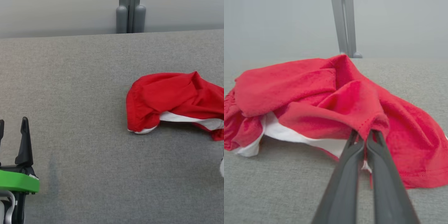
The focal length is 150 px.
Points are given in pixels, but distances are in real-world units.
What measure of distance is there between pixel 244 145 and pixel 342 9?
57.1 cm

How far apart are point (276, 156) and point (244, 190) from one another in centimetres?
5.0

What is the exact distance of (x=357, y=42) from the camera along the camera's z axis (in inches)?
24.97

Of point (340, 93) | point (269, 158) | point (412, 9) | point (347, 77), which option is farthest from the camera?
point (412, 9)

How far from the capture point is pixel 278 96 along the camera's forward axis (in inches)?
6.31

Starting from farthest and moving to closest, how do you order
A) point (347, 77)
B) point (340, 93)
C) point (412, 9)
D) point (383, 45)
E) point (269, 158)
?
1. point (383, 45)
2. point (412, 9)
3. point (269, 158)
4. point (347, 77)
5. point (340, 93)

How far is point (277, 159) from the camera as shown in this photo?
21.2 centimetres

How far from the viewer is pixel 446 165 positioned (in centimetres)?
15.8

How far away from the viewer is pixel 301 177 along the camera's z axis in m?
0.191

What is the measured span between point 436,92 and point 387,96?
0.448ft

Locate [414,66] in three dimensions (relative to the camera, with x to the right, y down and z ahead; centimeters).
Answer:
(17.6, -10.4, 32.4)

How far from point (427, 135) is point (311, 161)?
149 mm

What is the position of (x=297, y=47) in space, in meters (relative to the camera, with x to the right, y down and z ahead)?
(-0.173, -0.291, 0.721)

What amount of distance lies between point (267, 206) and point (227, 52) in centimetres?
90.9

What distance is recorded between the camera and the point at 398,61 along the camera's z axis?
0.348 m

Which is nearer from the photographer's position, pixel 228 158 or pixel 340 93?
pixel 340 93

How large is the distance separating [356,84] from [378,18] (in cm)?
52.6

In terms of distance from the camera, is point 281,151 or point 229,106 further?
point 281,151

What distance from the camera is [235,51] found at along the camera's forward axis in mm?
821

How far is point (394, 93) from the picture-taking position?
26.2 cm

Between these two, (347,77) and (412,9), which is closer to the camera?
(347,77)

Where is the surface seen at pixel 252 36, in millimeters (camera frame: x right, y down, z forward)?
(-373, -341, 735)

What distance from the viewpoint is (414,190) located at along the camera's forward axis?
15.8 centimetres
